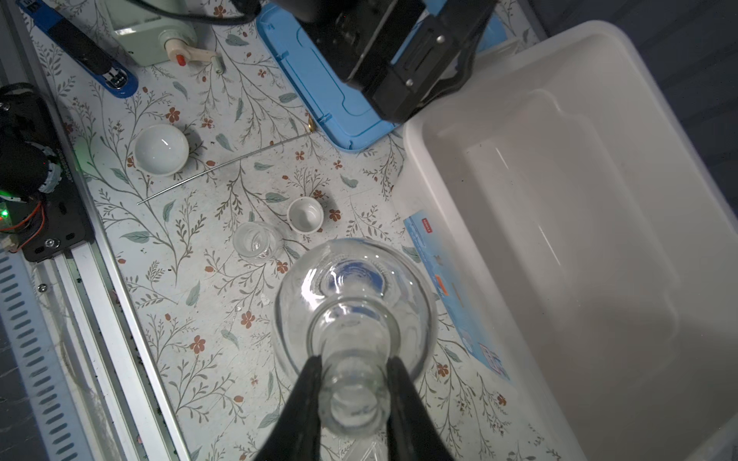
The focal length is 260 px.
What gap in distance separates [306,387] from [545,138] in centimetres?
37.2

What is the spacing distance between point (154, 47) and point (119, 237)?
0.23 m

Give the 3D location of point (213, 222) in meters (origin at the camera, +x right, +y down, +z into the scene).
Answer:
(-0.187, -0.002, 0.341)

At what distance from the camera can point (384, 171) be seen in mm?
376

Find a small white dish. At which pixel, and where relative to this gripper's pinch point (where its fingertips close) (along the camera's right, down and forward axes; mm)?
(306, 214), offset (-66, -63, 255)

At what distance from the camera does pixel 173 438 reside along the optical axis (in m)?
0.30

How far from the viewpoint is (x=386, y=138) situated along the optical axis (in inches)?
15.05

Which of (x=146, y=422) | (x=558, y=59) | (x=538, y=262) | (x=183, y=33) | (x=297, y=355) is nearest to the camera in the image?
(x=297, y=355)

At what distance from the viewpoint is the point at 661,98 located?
0.22 m

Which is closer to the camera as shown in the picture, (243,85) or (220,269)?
(220,269)

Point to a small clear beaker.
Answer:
[256,239]

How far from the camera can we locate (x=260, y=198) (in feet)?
1.15

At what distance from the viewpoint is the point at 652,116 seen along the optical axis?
8.72 inches

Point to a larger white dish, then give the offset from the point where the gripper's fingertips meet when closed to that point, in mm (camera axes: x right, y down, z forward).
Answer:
(160, 149), offset (-248, -141, 238)

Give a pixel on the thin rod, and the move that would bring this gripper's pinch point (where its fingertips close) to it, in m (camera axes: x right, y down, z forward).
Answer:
[223, 165], offset (-0.178, -0.125, 0.258)

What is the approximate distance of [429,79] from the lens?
128mm

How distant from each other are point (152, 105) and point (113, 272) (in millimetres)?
212

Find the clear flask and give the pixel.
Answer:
(356,304)

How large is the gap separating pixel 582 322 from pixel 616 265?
12.2cm

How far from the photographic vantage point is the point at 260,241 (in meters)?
0.34

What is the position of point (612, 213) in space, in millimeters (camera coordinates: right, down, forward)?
(275, -10, 275)

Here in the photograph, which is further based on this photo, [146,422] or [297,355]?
[146,422]
